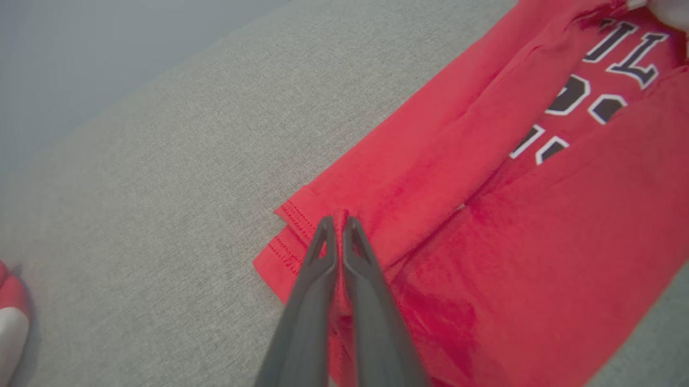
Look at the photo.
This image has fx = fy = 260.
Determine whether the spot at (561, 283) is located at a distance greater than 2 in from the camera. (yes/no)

yes

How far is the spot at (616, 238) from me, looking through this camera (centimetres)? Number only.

11.1

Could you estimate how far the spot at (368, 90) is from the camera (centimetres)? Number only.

18.7

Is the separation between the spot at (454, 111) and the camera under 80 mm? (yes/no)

no

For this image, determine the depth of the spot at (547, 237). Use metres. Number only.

0.115

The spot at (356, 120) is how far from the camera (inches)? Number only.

6.8

